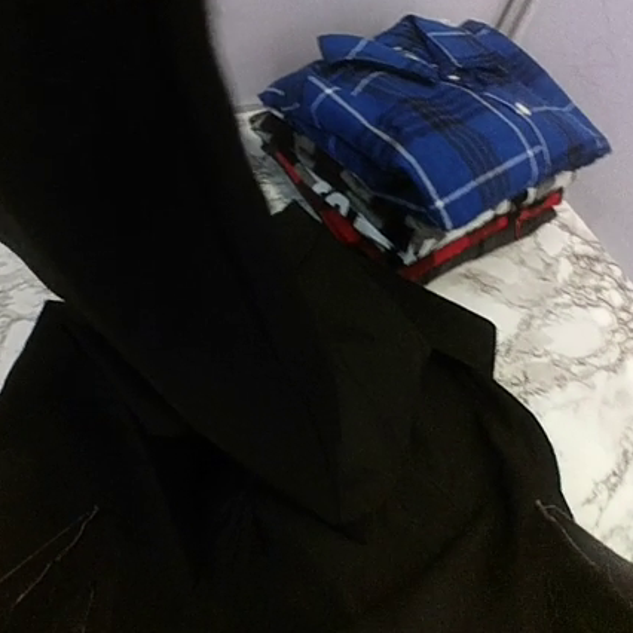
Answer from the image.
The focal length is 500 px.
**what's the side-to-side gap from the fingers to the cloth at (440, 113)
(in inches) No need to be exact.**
Looks like 3 inches to the right.

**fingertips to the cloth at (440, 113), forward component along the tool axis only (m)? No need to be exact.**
That'd be 0.29 metres.

